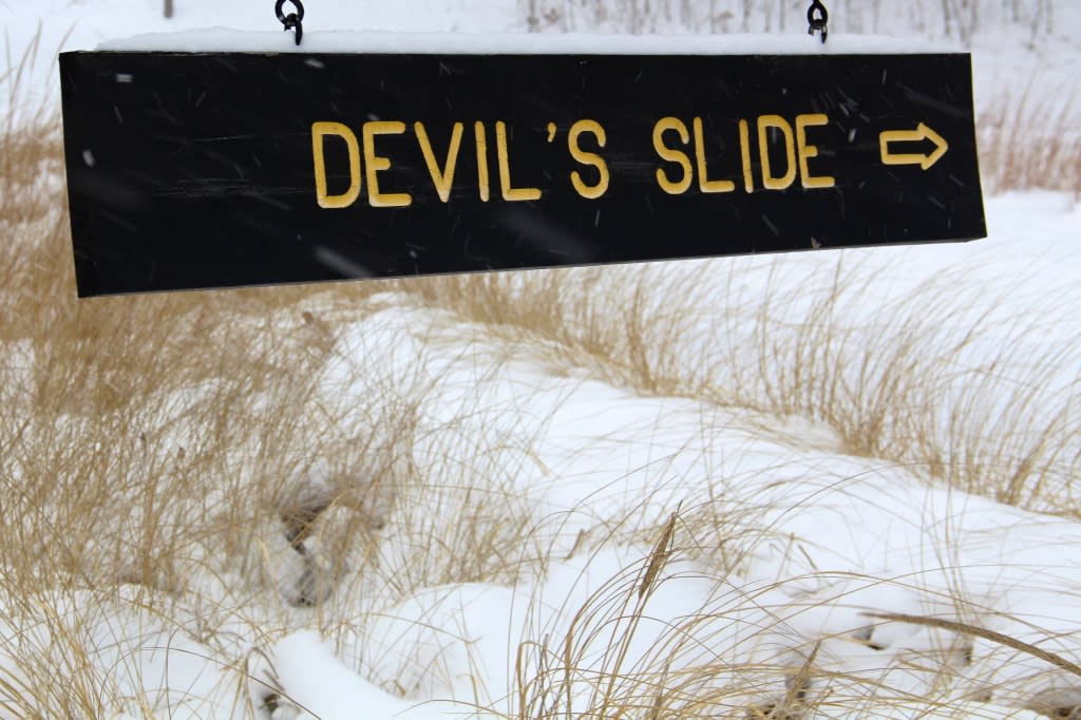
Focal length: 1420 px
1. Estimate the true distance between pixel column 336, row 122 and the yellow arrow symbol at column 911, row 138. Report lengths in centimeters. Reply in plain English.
Measured in 3D, the distance from pixel column 336, row 122 to the yellow arrow symbol at column 911, row 138 is 48.4 cm.
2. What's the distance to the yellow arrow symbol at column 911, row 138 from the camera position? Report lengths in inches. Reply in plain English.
The distance between the lens and the yellow arrow symbol at column 911, row 138 is 46.7 in.
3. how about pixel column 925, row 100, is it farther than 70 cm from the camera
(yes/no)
yes
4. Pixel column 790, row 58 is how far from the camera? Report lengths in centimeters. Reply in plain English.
In this image, the depth of pixel column 790, row 58 is roughly 115.1 cm.
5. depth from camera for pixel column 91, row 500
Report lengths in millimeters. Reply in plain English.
In this image, the depth of pixel column 91, row 500 is roughly 1234 mm.
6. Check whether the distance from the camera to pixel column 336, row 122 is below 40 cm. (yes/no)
no
